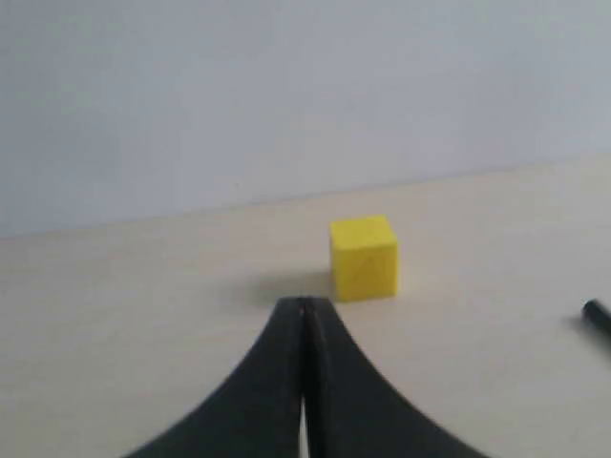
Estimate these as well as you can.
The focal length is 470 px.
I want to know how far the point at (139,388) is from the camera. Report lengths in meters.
0.391
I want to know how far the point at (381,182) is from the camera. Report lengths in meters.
0.686
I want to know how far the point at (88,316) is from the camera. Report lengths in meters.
0.491
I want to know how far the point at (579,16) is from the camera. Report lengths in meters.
0.594
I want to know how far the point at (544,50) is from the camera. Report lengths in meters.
0.610
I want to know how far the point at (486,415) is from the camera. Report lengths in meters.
0.330
